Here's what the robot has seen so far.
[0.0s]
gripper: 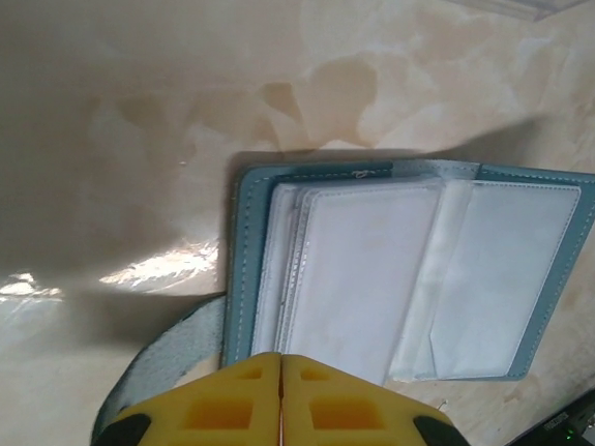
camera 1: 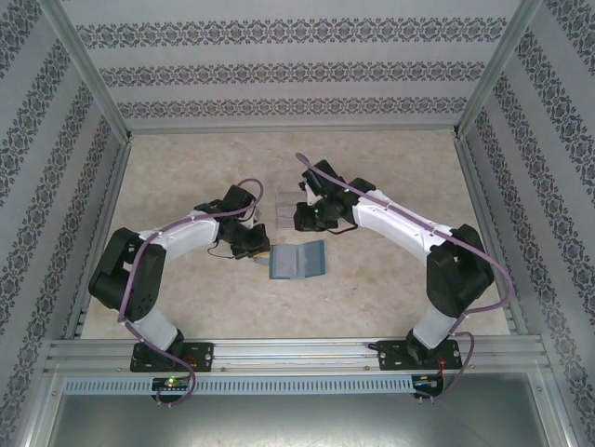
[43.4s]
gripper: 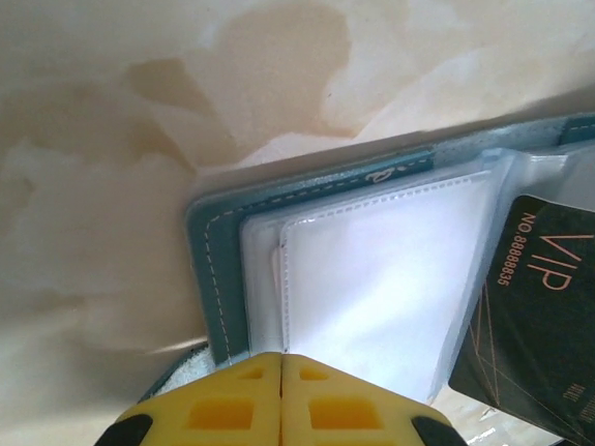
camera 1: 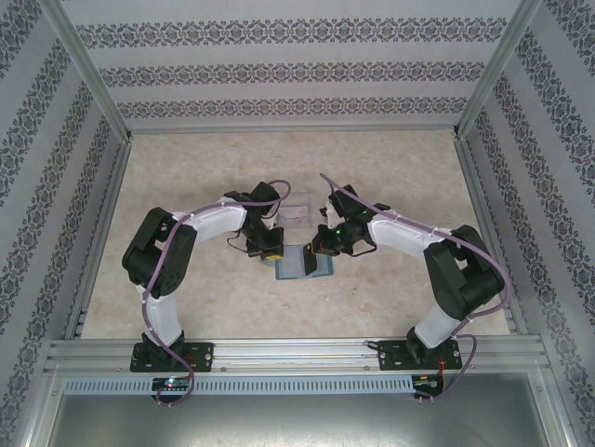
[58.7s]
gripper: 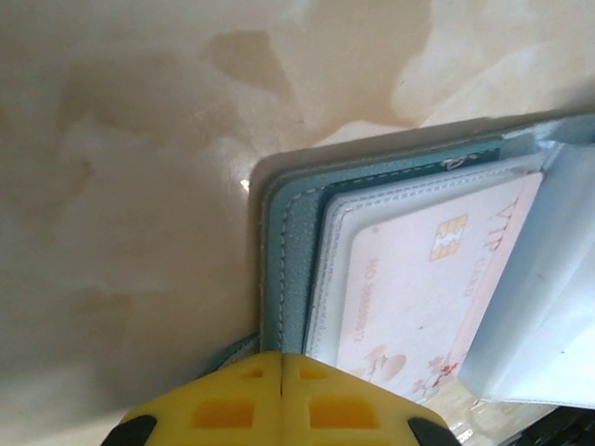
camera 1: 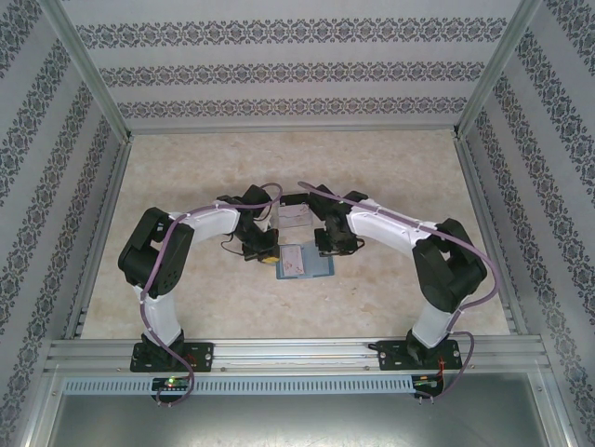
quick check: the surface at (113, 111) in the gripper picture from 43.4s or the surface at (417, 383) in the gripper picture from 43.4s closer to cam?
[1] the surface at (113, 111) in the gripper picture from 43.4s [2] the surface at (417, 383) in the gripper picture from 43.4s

[1] the surface at (113, 111) in the gripper picture from 43.4s

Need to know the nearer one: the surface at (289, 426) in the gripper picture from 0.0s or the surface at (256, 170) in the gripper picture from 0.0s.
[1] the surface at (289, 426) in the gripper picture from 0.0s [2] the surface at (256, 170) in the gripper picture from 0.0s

[1] the surface at (289, 426) in the gripper picture from 0.0s

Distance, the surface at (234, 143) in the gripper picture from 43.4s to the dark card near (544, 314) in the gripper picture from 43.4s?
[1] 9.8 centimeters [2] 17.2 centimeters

[1] 9.8 centimeters

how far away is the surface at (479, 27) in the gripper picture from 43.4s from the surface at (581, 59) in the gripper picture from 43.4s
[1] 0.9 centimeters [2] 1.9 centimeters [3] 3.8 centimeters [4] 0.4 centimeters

[3] 3.8 centimeters

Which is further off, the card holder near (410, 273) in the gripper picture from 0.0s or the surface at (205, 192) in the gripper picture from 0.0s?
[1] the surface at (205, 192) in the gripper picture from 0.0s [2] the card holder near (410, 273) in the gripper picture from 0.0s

[2] the card holder near (410, 273) in the gripper picture from 0.0s

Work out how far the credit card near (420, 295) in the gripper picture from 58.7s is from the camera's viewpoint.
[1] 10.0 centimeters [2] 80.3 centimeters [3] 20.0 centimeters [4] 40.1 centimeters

[1] 10.0 centimeters

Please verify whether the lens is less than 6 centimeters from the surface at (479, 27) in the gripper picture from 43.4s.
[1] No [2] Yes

[1] No

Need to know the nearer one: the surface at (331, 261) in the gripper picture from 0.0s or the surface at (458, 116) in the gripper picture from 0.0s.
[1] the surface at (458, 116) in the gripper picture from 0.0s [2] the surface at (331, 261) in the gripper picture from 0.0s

[2] the surface at (331, 261) in the gripper picture from 0.0s

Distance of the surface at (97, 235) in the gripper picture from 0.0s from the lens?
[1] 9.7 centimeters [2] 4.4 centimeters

[1] 9.7 centimeters

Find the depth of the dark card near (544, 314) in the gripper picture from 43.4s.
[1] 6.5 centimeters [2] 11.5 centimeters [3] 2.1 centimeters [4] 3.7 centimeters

[2] 11.5 centimeters

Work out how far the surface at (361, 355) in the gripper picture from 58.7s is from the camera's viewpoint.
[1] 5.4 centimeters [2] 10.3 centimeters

[2] 10.3 centimeters

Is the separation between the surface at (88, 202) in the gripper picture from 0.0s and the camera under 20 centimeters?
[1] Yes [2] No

[1] Yes

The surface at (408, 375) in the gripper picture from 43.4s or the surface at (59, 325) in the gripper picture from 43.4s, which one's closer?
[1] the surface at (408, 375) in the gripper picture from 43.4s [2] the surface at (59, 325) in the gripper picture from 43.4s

[2] the surface at (59, 325) in the gripper picture from 43.4s

